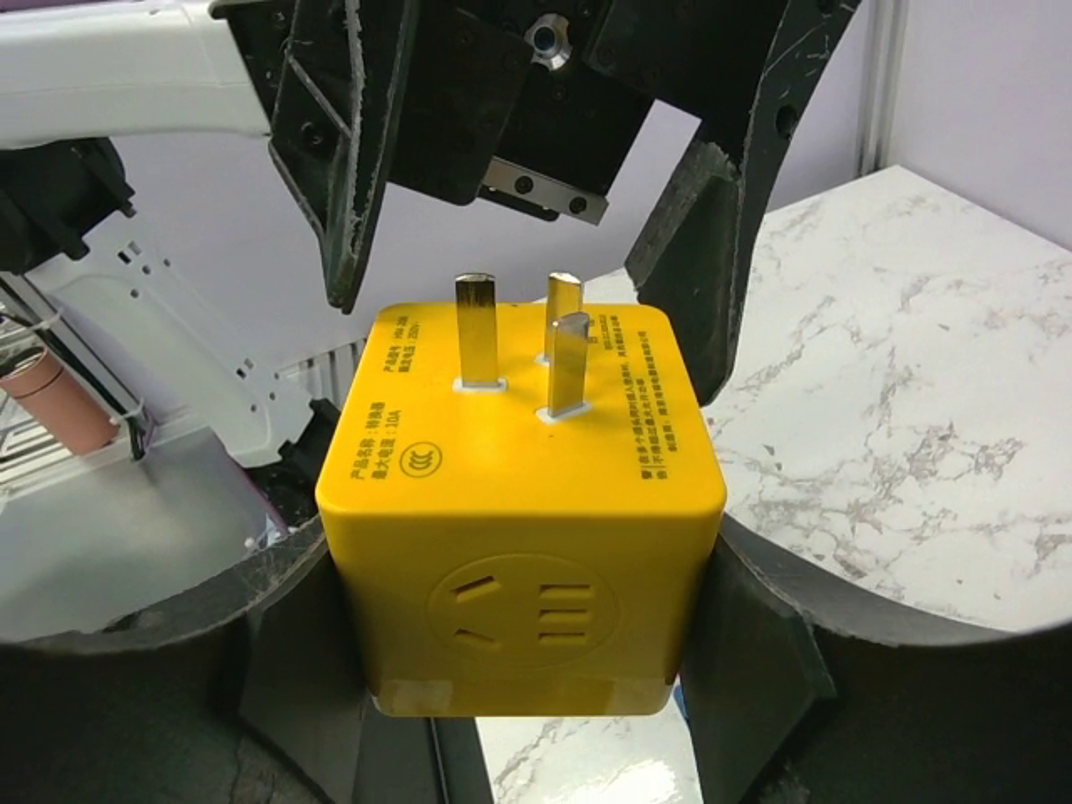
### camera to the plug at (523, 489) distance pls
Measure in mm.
93 millimeters.

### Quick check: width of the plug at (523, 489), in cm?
5.7 centimeters.

